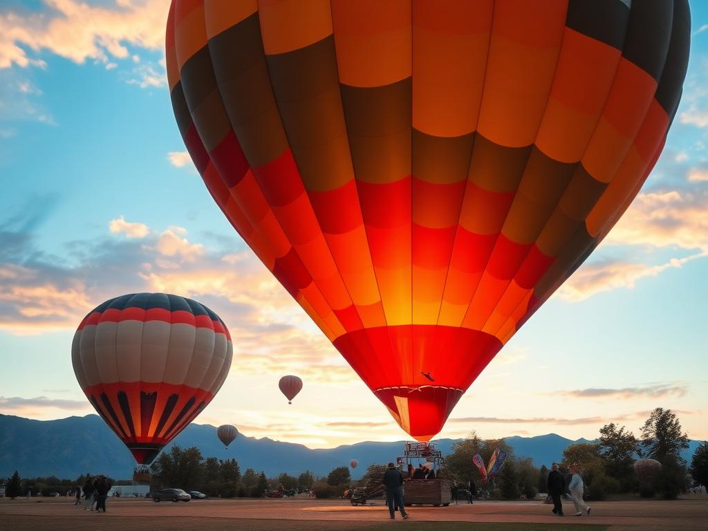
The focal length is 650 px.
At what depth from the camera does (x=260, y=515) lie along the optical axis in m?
12.5

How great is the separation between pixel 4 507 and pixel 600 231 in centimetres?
2006

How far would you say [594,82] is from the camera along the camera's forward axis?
11086 millimetres

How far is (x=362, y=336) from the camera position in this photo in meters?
13.1

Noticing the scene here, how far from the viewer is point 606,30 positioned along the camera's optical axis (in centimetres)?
1089

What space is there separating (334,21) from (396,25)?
105 cm

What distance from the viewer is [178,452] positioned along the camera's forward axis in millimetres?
51938

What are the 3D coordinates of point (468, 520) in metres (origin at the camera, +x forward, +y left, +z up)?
(9.69, -1.72, -3.82)

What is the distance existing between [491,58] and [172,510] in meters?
13.4

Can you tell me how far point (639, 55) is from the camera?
37.8 feet

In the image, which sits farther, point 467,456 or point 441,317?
point 467,456

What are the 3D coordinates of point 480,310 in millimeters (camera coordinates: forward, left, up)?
(12836, -2523, -900)

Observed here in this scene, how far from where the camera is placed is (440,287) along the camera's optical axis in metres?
12.5

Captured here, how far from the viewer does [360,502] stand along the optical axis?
19.0 m

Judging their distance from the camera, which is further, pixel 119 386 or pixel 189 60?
pixel 119 386

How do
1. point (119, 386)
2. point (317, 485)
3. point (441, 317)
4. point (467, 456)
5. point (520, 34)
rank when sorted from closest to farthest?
point (520, 34) < point (441, 317) < point (119, 386) < point (317, 485) < point (467, 456)

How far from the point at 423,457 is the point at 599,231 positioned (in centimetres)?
612

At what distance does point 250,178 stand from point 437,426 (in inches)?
248

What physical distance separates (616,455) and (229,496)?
2632 centimetres

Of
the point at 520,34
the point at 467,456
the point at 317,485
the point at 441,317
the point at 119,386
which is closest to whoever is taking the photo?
the point at 520,34

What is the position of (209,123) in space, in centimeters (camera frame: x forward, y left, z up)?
(1300, 290, 286)

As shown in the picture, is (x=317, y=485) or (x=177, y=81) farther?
(x=317, y=485)

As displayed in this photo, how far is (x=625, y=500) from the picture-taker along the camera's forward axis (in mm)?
20828
